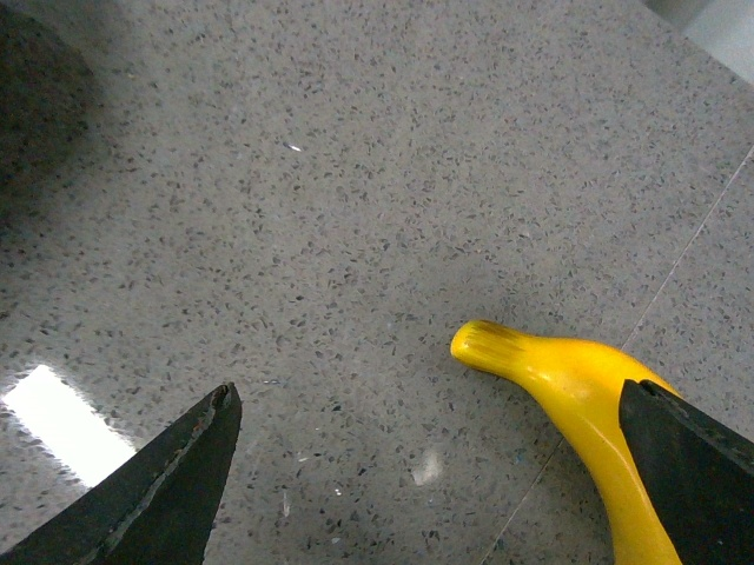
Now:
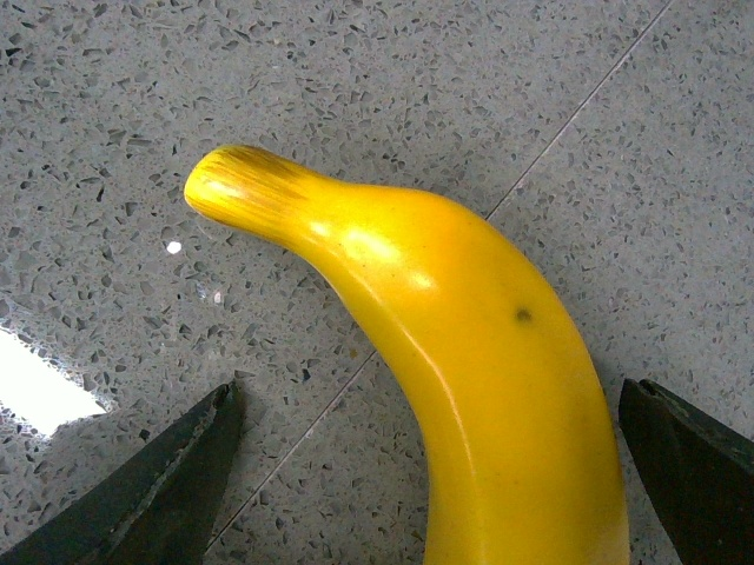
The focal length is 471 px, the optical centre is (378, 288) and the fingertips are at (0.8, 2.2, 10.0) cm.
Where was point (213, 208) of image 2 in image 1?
[472, 359]
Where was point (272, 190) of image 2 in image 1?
[504, 346]
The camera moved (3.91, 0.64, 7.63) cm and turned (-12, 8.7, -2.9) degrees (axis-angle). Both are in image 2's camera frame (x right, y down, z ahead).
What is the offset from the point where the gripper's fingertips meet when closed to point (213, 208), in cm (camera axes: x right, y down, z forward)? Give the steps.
Match in image 1: (472, 359)
Lens distortion: small
Without the rotation = (472, 359) rotated by (12, -8.7, 2.9) degrees = (397, 262)
Shift in x = 397 - 213 = 184 px
Pixels from centre = 397 - 378 = 19 px
Depth = (focal length · move right - pixels from centre · move ahead) / shift = (471 · 3.91 - 19 · 7.63) / 184 = (1841.61 - 144.97) / 184 = 1696.64 / 184 = 9.2 cm
Right of the camera = (x - centre x) · depth / focal length = (213 - 378) · 9.2 / 471 = -3.2 cm
Down from the camera = (y - centre y) · depth / focal length = (208 - 288) · 9.2 / 471 = -1.6 cm
From the fingertips = (right, down, depth) - fingertips = (-3.2, -1.6, 9.2) - (0.8, 2.2, 10.0) = (-4.0, -3.8, -0.8) cm
Between the fingers? no
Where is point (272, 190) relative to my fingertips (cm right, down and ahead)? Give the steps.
Match in image 1: (504, 346)
Lens distortion: small
Without the rotation = (504, 346) rotated by (12, -8.7, 2.9) degrees = (429, 251)
Shift in x = 429 - 272 = 157 px
Pixels from centre = 429 - 378 = 51 px
Depth = (focal length · move right - pixels from centre · move ahead) / shift = (471 · 3.91 - 51 · 7.63) / 157 = (1841.61 - 389.13) / 157 = 1452.48 / 157 = 9.3 cm
Right of the camera = (x - centre x) · depth / focal length = (272 - 378) · 9.3 / 471 = -2.1 cm
Down from the camera = (y - centre y) · depth / focal length = (190 - 288) · 9.3 / 471 = -1.9 cm
From the fingertips = (right, down, depth) - fingertips = (-2.1, -1.9, 9.3) - (0.8, 2.2, 10.0) = (-2.9, -4.1, -0.7) cm
Between the fingers? no
